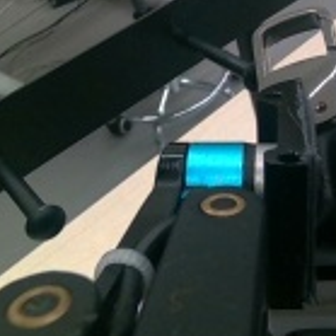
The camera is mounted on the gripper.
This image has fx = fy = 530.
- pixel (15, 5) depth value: 207 cm
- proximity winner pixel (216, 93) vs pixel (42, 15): pixel (216, 93)
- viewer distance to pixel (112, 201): 41 cm
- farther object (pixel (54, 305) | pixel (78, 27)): pixel (78, 27)
